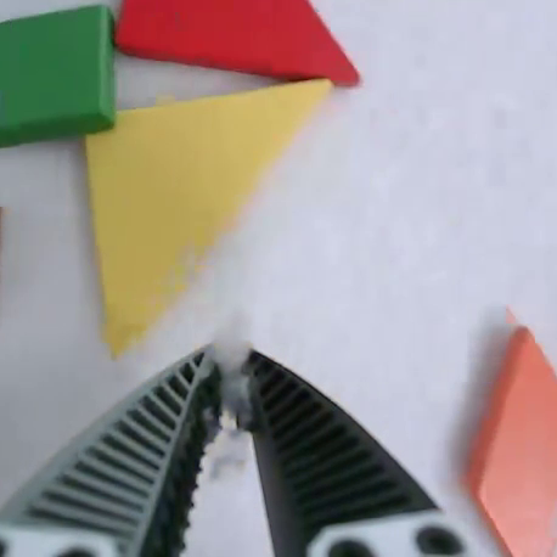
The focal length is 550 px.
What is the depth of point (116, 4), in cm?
15.5
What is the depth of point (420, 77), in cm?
14.8
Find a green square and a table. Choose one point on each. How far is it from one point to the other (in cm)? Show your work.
Green square: pixel (48, 72), depth ≈ 14.1 cm
Table: pixel (448, 155), depth ≈ 14.8 cm
Difference in the image plane ≈ 10.7 cm
Depth difference = 14.8 − 14.1 = 0.7 cm
Total distance = √(difference in the image plane² + depth difference²) = √(10.7² + 0.7²) = 10.7 cm
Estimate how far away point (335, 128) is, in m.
0.150
